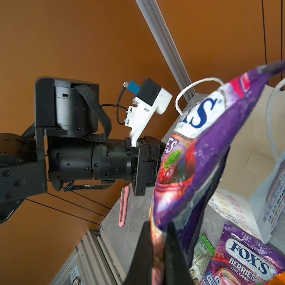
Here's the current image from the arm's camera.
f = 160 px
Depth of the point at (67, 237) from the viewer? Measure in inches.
Maybe 25.7 in.
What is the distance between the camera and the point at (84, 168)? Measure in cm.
The point at (84, 168) sits about 22.5 cm away.
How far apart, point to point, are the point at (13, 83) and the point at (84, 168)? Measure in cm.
Approximately 37.1 cm.
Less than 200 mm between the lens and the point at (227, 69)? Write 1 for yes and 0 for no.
0
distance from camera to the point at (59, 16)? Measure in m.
It's about 0.442 m away.
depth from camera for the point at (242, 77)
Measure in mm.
Approximately 62 mm.
